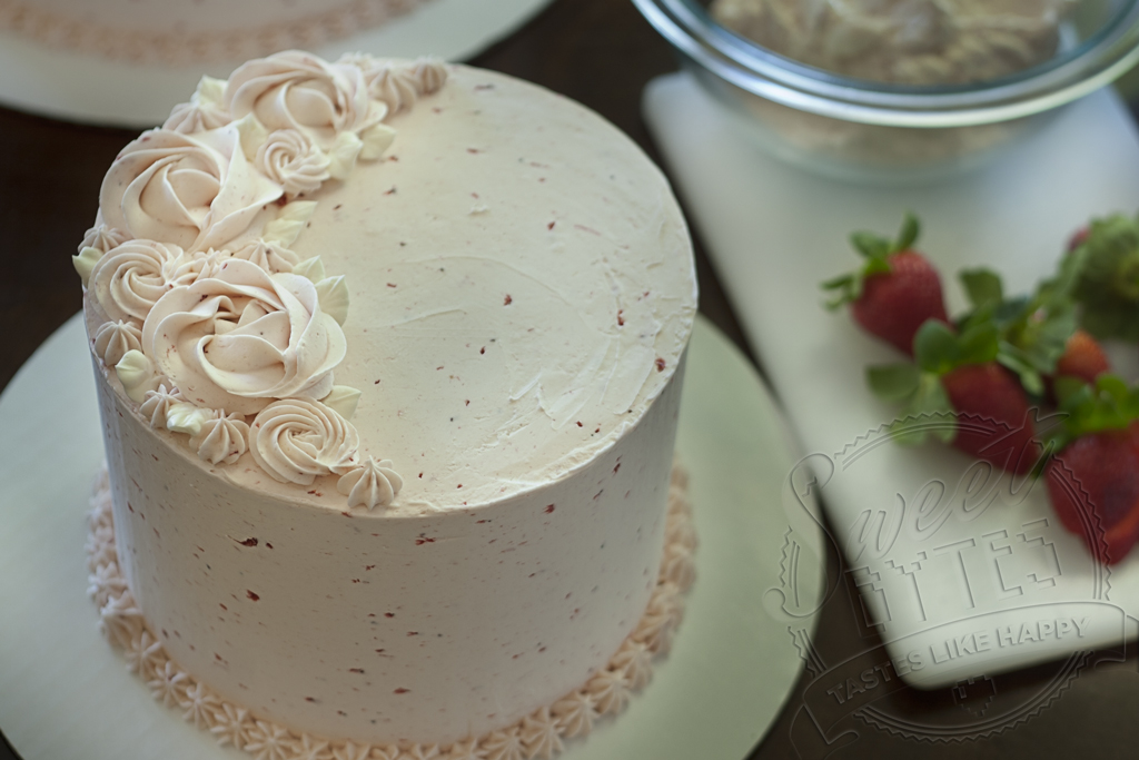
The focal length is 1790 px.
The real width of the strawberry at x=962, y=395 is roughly 4.0 cm.
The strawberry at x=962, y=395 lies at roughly 52.5 cm from the camera.
